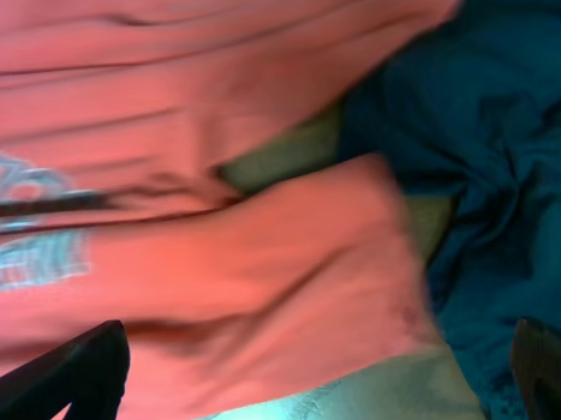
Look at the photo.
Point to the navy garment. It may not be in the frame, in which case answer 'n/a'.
(560, 150)
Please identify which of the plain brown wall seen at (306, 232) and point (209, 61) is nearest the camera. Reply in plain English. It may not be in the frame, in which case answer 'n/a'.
n/a
